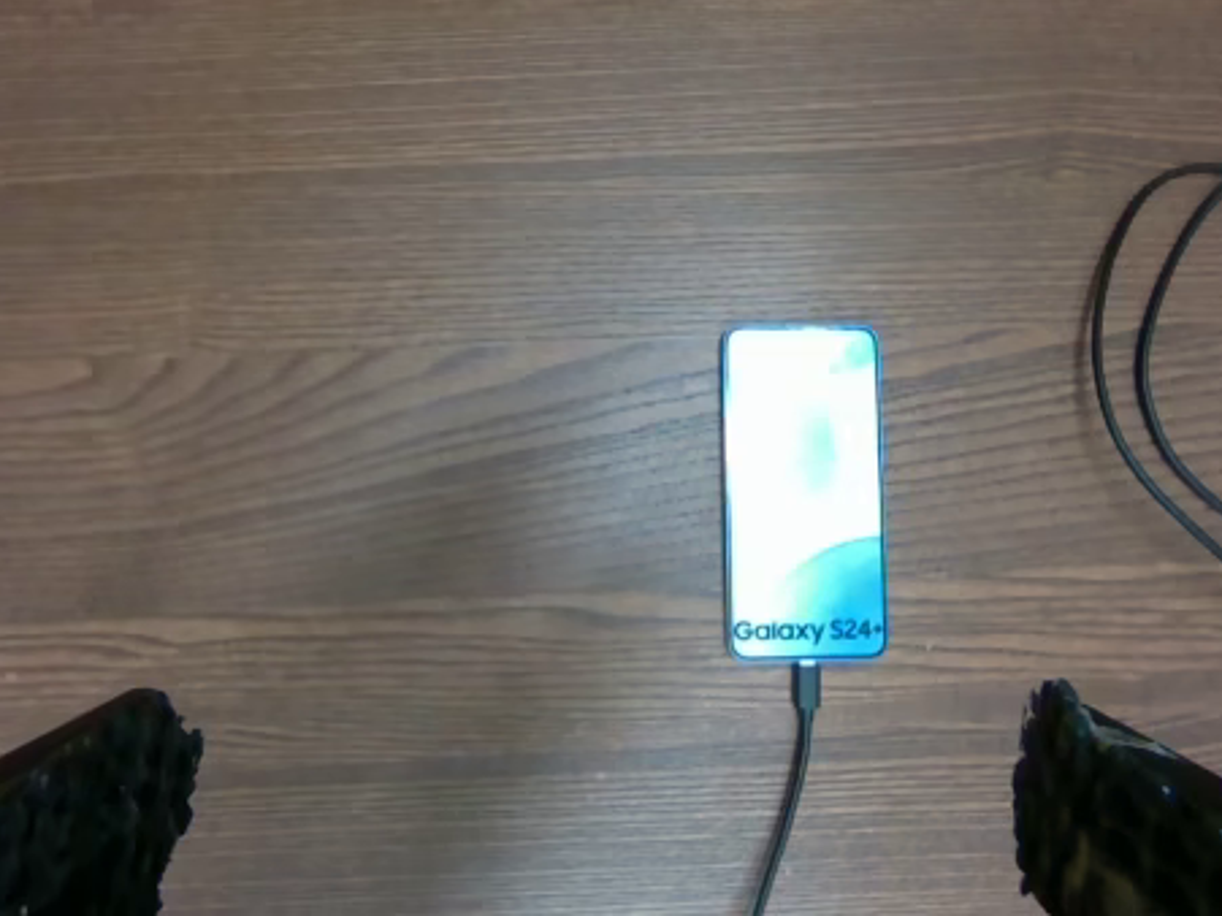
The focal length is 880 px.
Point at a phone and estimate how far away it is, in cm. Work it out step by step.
Pixel: (803, 378)
Endpoints: (801, 325), (806, 659)
Apparent size = √((806 - 801)² + (659 - 325)²) = 334 px
True size ≈ 15.6 cm
Depth = focal length × true size / apparent size = 880 × 15.6 / 334 = 41.1 cm
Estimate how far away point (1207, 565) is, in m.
0.432
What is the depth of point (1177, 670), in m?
0.426
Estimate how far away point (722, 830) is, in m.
0.409
